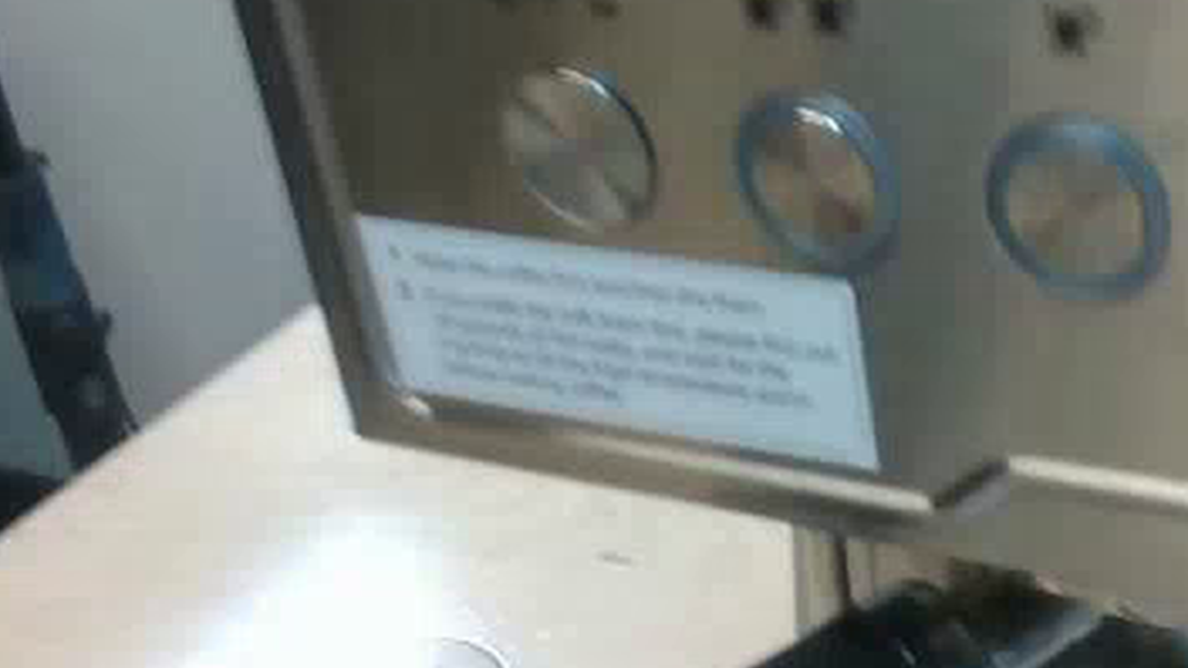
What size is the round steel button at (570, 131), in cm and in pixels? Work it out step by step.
Physical size ≈ 1.9 cm
Endpoints: (541, 73), (618, 227)
Size in pixels = √((618 − 541)² + (227 − 73)²) = 172 px
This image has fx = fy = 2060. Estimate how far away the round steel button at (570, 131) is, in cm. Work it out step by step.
Distance from the camera = focal length × physical size ÷ size in pixels = 2060 × 1.9 ÷ 172 = 22.8 cm
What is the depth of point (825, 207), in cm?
22.3
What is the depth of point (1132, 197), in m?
0.207
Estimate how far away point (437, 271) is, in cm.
25.4
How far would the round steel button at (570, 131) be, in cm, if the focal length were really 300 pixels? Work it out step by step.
Distance from the camera = focal length × physical size ÷ size in pixels = 300 × 1.9 ÷ 172 = 3.3 cm
